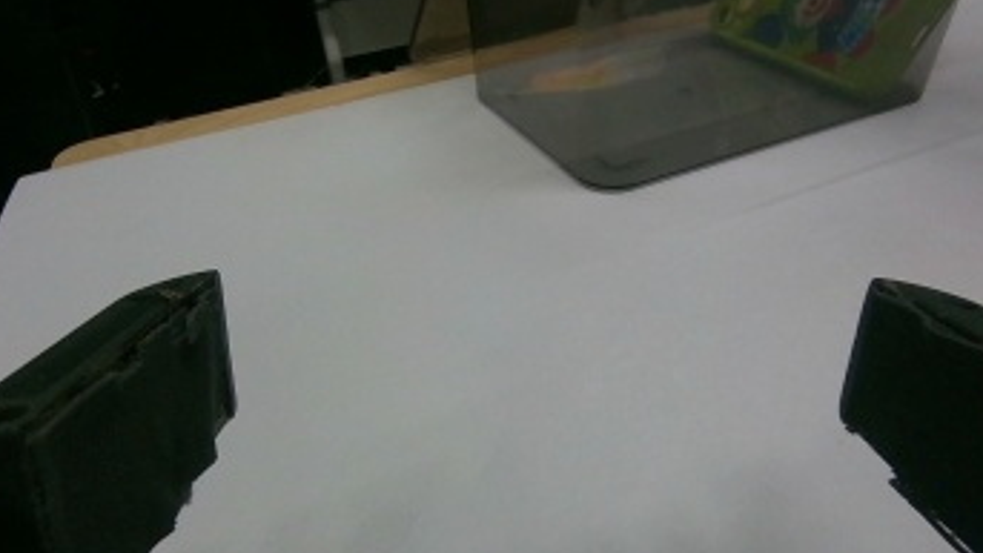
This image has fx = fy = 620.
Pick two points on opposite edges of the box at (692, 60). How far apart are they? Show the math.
Actual size ≈ 25.2 cm
Edge pixels: (477, 60), (932, 60)
Apparent size = 932 - 477 = 455 px
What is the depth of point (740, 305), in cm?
23.4
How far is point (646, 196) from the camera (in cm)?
30.0
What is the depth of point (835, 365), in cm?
20.6
